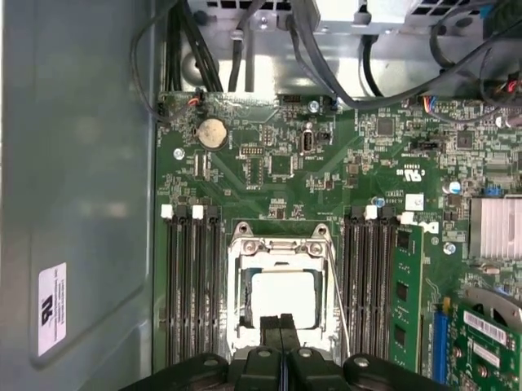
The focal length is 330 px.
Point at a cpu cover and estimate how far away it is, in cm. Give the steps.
Position in the image: (281, 243)
Edges: (227, 292), (341, 292)
Apparent span = 341 - 227 = 114 px
Physical span: about 8.0 cm
Distance from the camera = focal length * physical span / apparent span = 330 * 8.0 / 114 = 23.2 cm
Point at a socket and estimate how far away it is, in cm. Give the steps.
Position in the image: (333, 298)
Edges: (227, 292), (340, 292)
Apparent span = 340 - 227 = 113 px
Physical span: about 7.9 cm
Distance from the camera = focal length * physical span / apparent span = 330 * 7.9 / 113 = 23.1 cm
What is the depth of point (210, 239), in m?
0.227
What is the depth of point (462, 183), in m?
0.231
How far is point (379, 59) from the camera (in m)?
0.243
